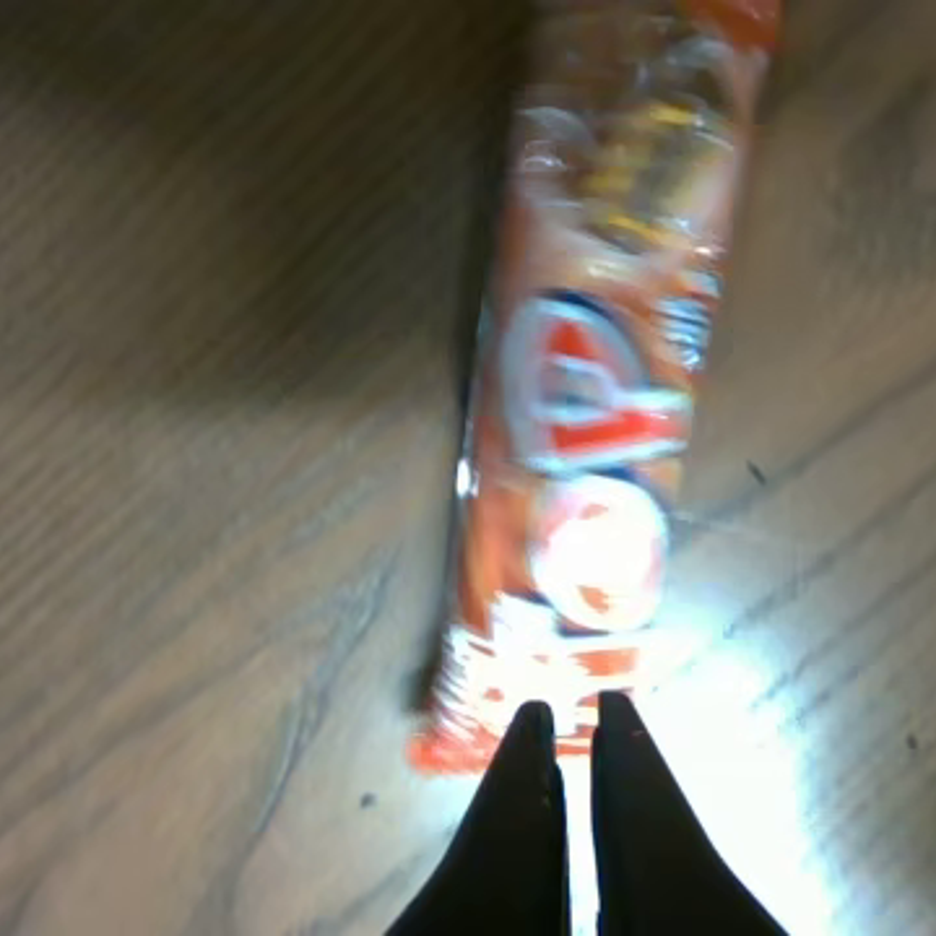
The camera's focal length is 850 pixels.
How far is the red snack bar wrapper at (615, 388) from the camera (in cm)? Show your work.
True size ~ 4.3 cm
Edges: (480, 361), (692, 404)
Size in pixels = sqrt((692 - 480)**2 + (404 - 361)**2) = 216 px
Depth = focal length * true size / size in pixels = 850 * 4.3 / 216 = 16.9 cm
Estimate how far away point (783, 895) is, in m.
0.21
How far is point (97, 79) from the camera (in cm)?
17.7
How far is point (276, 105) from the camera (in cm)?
18.0
